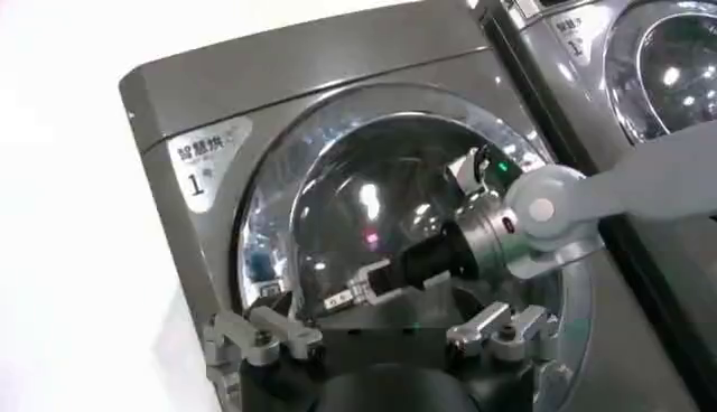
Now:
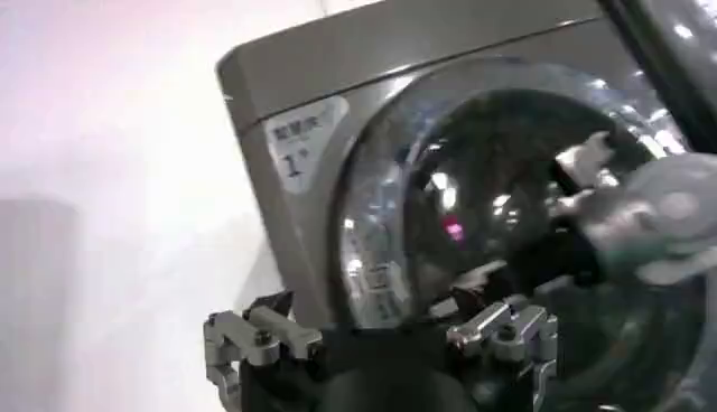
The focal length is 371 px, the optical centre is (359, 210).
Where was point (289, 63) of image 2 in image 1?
[194, 83]
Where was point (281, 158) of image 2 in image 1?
[185, 177]
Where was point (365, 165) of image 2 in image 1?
[268, 184]
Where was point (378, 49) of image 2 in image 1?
[283, 72]
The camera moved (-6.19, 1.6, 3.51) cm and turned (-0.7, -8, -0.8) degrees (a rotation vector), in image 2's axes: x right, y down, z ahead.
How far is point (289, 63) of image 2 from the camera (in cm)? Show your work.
In image 1: (194, 83)
Lens distortion: small
With the camera's turn undone = (194, 83) rotated by (0.7, 8, 0.8) degrees = (254, 82)
Parallax in x = 254 - 289 = -35 px
Pixels from centre = 254 - 359 = -105 px
Depth = (focal length * move right - pixels from centre * move ahead) / parallax = (371 * (-6.19) - (-105) * 3.51) / (-35) = (-2296.49 - (-368.55)) / (-35) = -1927.94 / (-35) = 55.1 cm
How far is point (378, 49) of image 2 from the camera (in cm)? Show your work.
In image 1: (283, 72)
Lens distortion: small
With the camera's turn undone = (283, 72) rotated by (0.7, 8, 0.8) degrees = (338, 69)
Parallax in x = 338 - 378 = -40 px
Pixels from centre = 338 - 359 = -21 px
Depth = (focal length * move right - pixels from centre * move ahead) / parallax = (371 * (-6.19) - (-21) * 3.51) / (-40) = (-2296.49 - (-73.71)) / (-40) = -2222.78 / (-40) = 55.6 cm
